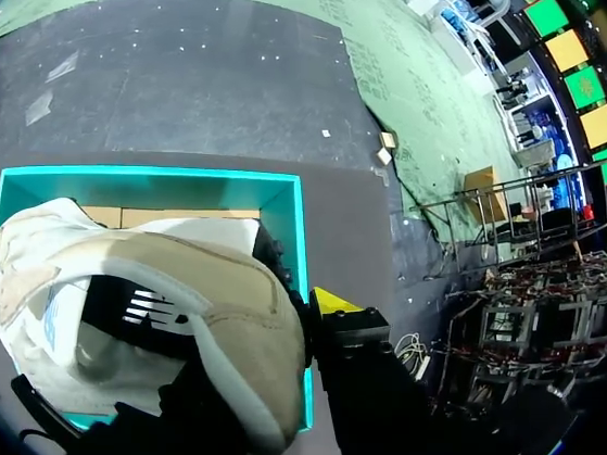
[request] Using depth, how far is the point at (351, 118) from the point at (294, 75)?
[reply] about 0.51 metres
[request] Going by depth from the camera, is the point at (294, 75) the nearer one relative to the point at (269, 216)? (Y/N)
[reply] N
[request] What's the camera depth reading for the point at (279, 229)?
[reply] about 0.26 metres
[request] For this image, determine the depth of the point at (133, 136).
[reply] about 0.88 metres
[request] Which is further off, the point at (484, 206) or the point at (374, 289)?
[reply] the point at (484, 206)
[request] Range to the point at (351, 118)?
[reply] about 1.50 metres
